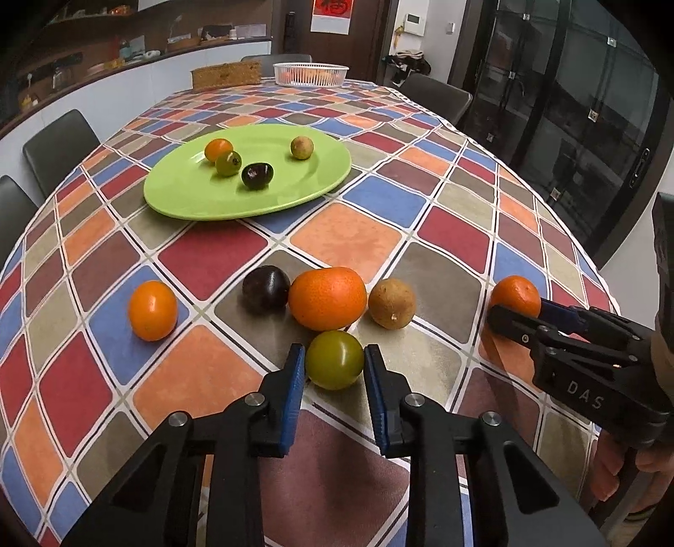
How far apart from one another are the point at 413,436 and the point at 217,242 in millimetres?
175

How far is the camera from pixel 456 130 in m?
0.493

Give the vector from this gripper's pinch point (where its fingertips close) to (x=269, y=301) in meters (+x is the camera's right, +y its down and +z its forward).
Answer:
(-0.034, -0.027, 0.004)

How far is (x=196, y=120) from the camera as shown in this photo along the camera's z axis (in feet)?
1.232

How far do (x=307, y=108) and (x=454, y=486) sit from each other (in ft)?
1.876

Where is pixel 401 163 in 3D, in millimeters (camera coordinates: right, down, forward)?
(85, -157, 295)

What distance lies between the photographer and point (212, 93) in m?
0.574

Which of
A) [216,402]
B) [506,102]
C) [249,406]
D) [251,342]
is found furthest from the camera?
[506,102]

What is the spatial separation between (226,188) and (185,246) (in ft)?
0.246

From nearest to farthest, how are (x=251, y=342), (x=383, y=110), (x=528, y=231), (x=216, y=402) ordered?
(x=216, y=402), (x=251, y=342), (x=528, y=231), (x=383, y=110)

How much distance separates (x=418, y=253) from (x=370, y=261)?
4.2 centimetres

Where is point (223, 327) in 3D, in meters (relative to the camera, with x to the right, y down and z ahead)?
(-0.063, 0.024, 0.137)

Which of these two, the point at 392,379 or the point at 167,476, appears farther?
the point at 392,379

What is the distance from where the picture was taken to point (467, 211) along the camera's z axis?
24.6 cm

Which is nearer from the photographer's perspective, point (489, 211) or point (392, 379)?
point (392, 379)

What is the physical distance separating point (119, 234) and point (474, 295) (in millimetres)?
306

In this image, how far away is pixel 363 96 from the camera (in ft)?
1.951

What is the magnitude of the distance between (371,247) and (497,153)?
5.484 ft

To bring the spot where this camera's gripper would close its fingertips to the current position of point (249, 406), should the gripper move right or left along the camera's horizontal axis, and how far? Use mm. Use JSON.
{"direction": "left", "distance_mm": 26}

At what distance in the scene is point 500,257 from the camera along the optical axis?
0.675ft

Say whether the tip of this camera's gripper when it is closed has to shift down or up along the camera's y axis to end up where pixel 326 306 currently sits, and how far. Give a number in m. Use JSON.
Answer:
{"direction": "up", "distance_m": 0.026}

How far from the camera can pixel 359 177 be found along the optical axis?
25.5cm

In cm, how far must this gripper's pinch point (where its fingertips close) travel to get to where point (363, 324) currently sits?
2.8

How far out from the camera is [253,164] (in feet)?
0.665

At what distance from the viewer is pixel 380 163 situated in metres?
0.285

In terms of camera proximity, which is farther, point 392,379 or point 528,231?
point 528,231

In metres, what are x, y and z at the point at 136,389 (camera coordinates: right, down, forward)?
(-0.110, 0.058, 0.104)
